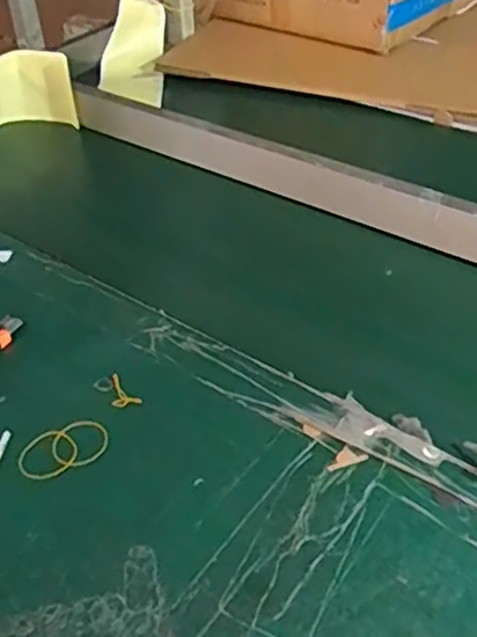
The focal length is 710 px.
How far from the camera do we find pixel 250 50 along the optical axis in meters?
1.234

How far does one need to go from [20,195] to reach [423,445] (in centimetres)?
73.0

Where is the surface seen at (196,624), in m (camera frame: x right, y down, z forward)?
(-0.026, 0.190, 0.456)

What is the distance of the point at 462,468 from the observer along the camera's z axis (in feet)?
1.731

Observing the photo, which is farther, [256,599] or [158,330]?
[158,330]

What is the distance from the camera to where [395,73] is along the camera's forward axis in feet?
4.163

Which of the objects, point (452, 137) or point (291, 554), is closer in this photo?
point (291, 554)

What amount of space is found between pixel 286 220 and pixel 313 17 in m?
0.509

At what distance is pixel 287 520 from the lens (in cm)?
50.5

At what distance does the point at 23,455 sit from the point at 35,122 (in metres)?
0.629

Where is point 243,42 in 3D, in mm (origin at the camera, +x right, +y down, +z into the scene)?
(9, -491, 1237)

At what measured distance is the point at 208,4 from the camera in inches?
48.79

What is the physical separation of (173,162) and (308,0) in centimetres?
42.9

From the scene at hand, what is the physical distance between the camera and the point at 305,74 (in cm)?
125.1

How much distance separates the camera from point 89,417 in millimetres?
581

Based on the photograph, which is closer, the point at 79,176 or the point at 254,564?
the point at 254,564

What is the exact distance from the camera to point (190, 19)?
1225 millimetres

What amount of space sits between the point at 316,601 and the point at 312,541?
0.042 metres

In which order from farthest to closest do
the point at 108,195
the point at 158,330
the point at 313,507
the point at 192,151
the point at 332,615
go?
the point at 108,195 > the point at 192,151 > the point at 158,330 > the point at 313,507 > the point at 332,615

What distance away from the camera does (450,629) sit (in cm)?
44.4

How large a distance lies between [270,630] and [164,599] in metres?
0.070

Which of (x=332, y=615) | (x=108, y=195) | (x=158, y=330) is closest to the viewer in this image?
(x=332, y=615)

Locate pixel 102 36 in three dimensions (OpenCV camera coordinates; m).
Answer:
(-0.225, -0.466, 1.147)
